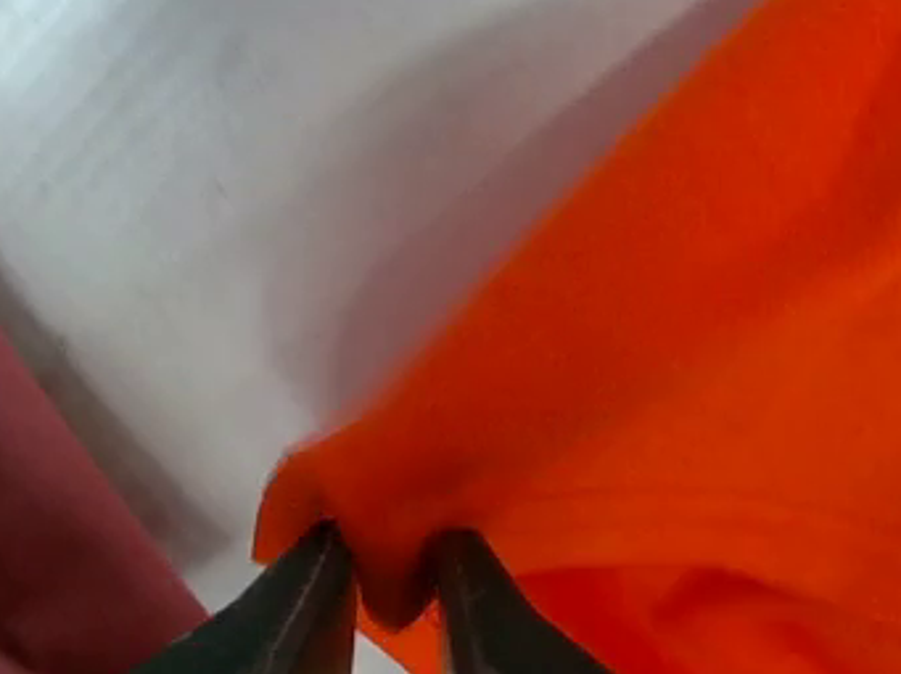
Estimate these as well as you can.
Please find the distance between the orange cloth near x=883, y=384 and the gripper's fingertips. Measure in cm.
My estimate: 8.5 centimeters.
